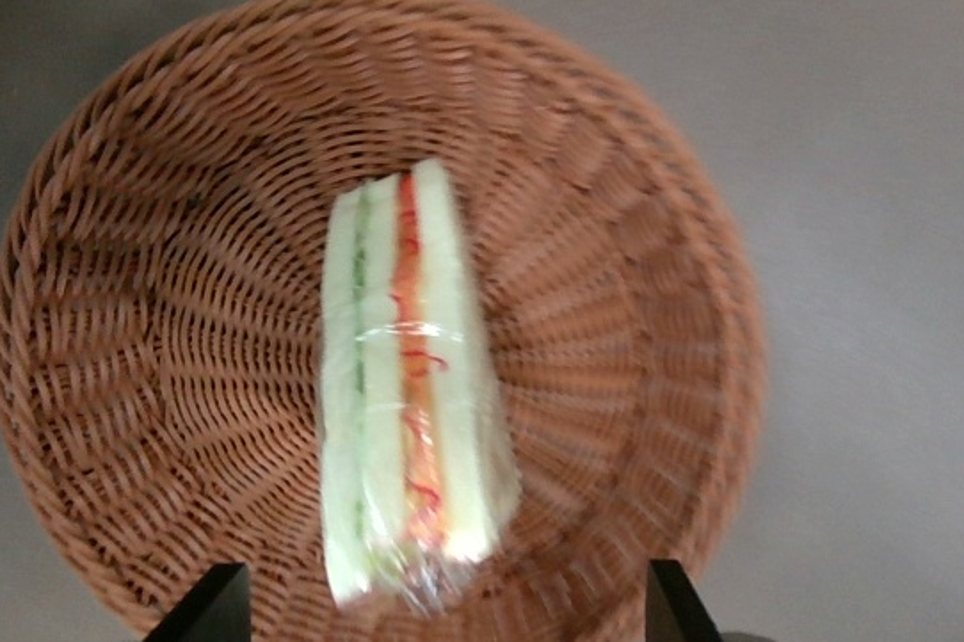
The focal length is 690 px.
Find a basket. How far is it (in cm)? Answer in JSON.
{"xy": [648, 278], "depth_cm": 28.8}
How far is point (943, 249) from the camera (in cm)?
31.4
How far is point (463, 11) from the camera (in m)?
0.239
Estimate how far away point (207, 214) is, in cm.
29.3
